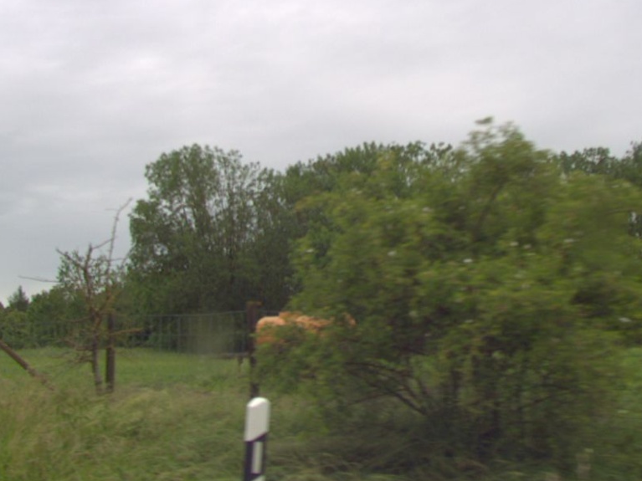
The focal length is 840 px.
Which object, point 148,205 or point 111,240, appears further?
point 148,205

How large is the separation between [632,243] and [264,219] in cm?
6713

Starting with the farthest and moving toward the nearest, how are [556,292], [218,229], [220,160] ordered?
[220,160]
[218,229]
[556,292]

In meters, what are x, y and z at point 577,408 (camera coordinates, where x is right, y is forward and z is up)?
(1.57, 5.10, -1.00)

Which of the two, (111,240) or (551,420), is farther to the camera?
(111,240)

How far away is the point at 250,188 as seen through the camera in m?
73.8

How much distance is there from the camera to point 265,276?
6962 cm

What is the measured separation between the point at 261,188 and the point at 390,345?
242 feet

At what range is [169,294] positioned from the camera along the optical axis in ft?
238

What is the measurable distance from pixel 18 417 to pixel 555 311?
606 centimetres

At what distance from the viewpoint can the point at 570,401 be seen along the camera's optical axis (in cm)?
557

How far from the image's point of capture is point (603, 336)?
4386 mm

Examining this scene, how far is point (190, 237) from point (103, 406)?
70893 millimetres

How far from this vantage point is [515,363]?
576 cm

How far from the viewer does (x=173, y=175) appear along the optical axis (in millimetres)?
72966

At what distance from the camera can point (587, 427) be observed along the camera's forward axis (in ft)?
18.4

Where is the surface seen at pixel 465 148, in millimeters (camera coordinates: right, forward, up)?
(1008, 5933, 623)

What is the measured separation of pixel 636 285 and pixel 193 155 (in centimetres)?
7068

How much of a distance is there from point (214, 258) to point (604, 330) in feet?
224

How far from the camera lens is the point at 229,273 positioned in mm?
71022

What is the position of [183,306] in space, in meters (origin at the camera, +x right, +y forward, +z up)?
(-11.51, 69.52, -5.44)

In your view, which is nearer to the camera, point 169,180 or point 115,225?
point 115,225

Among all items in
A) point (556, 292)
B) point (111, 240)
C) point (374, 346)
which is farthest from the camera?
point (111, 240)
